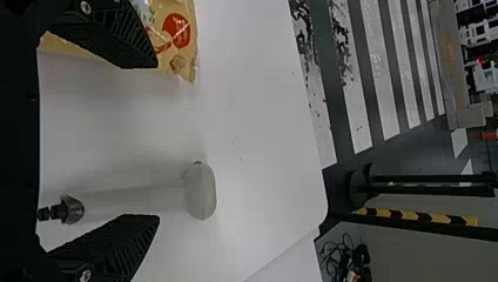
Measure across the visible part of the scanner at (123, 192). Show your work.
Physical size ≈ 14.8 cm
Opposite edges: (62, 195), (215, 190)
Size in the image = √((215 − 62)² + (195 − 190)²) = 153 px
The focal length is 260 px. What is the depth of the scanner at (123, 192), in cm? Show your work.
Distance = focal length × physical size / size in the image = 260 × 14.8 / 153 = 25.2 cm
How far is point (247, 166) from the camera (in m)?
0.416
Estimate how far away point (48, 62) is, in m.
0.255
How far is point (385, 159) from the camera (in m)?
2.768
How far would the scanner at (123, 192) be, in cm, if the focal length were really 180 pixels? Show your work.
Distance = focal length × physical size / size in the image = 180 × 14.8 / 153 = 17.4 cm
